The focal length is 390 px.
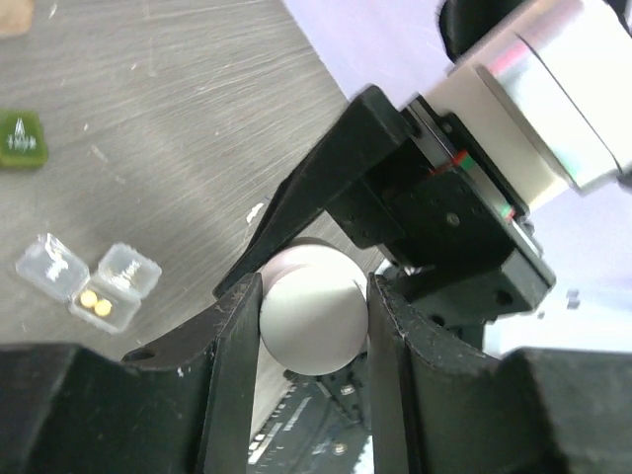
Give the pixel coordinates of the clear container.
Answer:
(89,281)

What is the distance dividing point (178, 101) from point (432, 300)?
33.4 centimetres

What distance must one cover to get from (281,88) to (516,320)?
37.9 cm

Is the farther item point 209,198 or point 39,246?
point 209,198

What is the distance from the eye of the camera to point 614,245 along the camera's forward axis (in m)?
0.56

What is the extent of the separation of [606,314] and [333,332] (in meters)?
0.28

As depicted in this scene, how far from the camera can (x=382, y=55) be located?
0.56 meters

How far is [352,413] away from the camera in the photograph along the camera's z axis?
1.282 feet

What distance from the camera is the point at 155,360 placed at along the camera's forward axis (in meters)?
0.04

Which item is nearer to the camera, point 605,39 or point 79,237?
point 605,39

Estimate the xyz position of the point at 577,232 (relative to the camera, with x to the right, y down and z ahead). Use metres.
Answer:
(0.391, -0.009, 0.573)

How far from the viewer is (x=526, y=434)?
38mm

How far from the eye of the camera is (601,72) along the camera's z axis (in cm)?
8.4

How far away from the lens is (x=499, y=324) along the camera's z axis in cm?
32.8

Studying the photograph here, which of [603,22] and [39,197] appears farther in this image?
[39,197]

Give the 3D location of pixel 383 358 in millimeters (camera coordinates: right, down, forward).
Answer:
(16, 28, 91)

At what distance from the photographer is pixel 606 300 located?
1.025ft

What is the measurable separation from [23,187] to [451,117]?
29.3 centimetres
